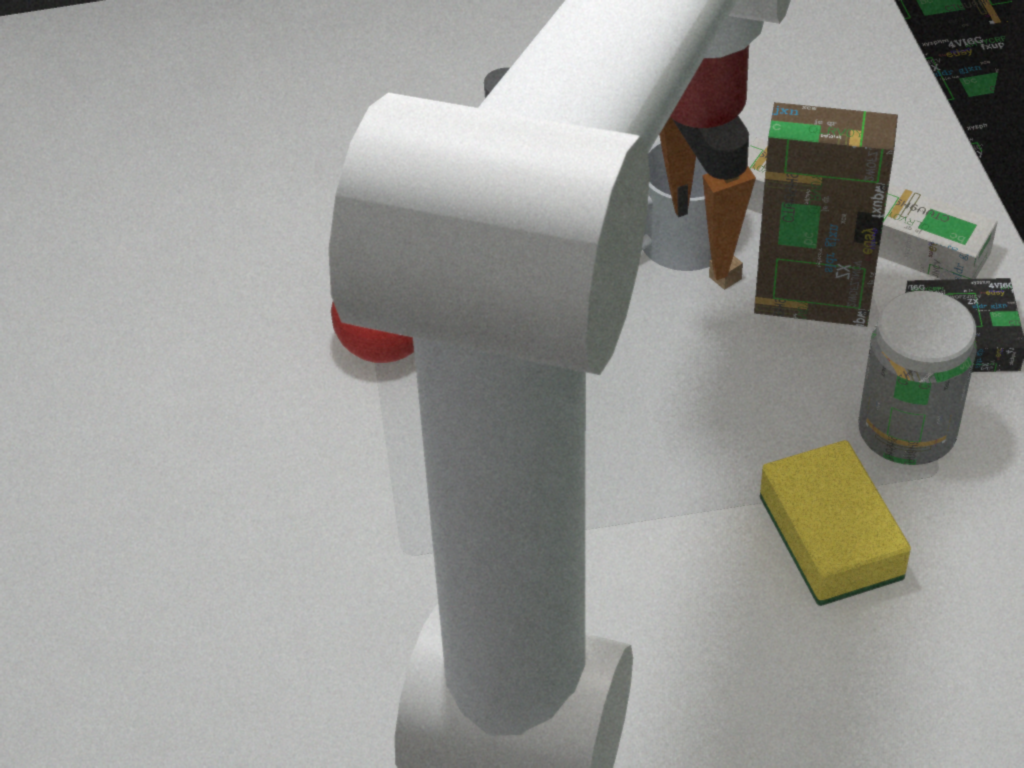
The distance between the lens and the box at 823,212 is 4.4 feet.
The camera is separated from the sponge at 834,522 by 4.1 feet.
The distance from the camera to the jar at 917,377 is 4.1 feet.
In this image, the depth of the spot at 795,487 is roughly 4.2 feet.
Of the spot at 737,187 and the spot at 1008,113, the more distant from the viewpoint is the spot at 1008,113.
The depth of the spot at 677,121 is 3.8 feet.
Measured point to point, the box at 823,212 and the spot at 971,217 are 0.6 feet apart.
